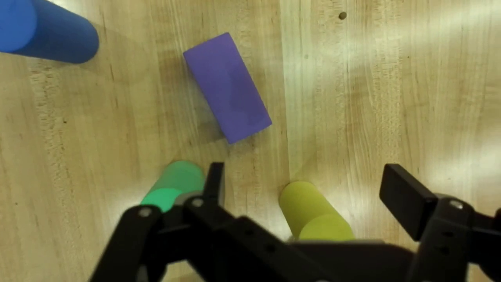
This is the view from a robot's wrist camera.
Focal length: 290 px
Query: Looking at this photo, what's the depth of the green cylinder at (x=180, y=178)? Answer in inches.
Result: Approx. 8.2 in
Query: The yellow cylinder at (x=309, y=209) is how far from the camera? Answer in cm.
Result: Approx. 20.8 cm
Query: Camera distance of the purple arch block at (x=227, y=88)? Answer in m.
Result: Approx. 0.213 m
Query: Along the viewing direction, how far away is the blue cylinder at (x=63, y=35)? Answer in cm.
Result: Approx. 19.2 cm
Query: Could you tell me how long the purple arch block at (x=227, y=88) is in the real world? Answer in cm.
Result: Approx. 7.6 cm
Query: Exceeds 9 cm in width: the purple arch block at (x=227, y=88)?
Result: Nope
